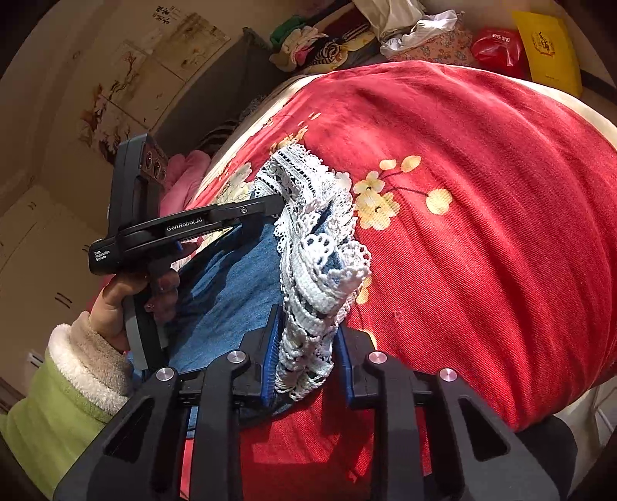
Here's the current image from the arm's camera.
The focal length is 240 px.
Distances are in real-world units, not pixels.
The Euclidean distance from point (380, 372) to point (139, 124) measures 2.683 m.
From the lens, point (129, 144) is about 0.140 m away.
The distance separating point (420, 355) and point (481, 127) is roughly 0.137 m.
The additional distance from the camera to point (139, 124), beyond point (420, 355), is 1.579 m.
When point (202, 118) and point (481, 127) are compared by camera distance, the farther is point (202, 118).
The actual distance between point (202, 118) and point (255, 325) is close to 2.135 m.
